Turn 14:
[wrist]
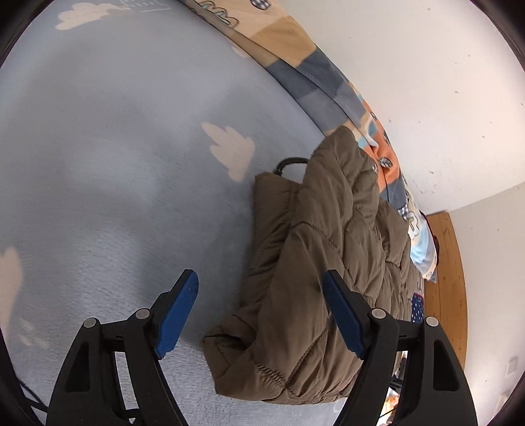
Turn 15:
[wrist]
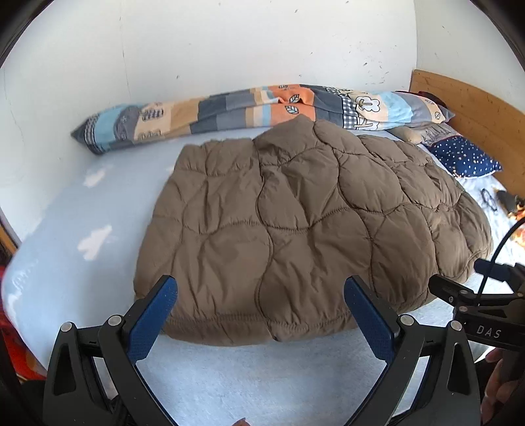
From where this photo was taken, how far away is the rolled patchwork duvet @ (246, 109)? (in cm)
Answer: 60.2 centimetres
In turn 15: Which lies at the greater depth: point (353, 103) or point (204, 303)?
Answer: point (353, 103)
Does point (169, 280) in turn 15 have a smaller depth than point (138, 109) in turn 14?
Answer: yes
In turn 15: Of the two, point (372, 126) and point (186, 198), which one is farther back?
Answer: point (372, 126)
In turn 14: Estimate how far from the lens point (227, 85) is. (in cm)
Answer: 26.4 centimetres
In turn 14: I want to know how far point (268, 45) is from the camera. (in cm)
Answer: 32.7 centimetres
